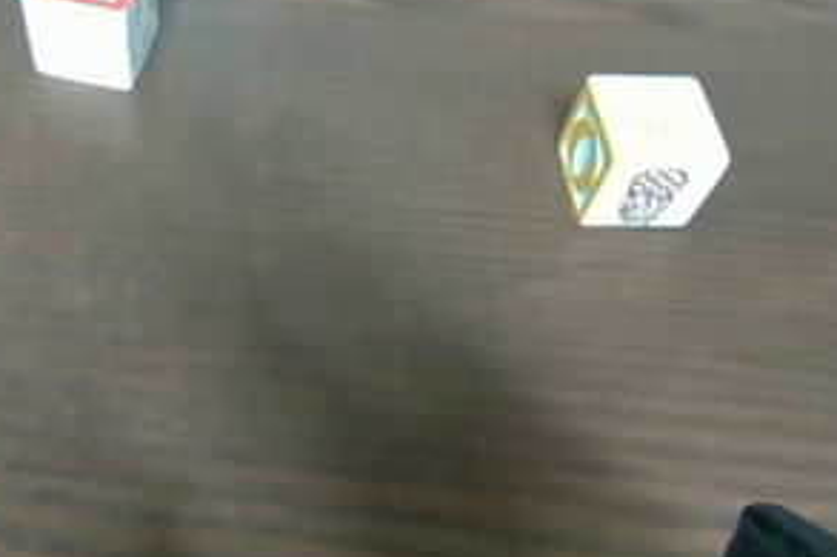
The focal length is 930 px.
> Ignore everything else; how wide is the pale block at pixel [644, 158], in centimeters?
4.3 cm
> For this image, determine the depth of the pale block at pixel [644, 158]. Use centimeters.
23.0 cm
